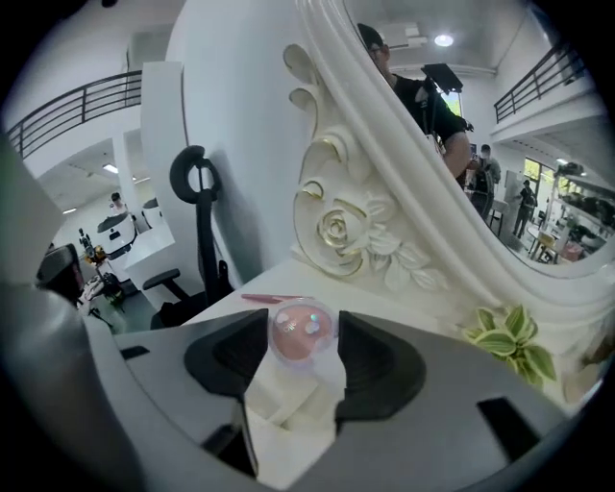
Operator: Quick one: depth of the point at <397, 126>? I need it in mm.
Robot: Its depth is about 89 mm.
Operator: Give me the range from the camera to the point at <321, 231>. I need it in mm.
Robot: Depth: 187 mm.
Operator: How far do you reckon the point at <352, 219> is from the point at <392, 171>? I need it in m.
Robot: 0.065 m or so.
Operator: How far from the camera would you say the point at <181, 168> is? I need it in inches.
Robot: It's roughly 11.6 in from the lens.
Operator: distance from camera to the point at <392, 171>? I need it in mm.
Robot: The point at <392, 171> sits about 109 mm away.
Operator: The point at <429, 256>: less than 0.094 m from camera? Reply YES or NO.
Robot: NO
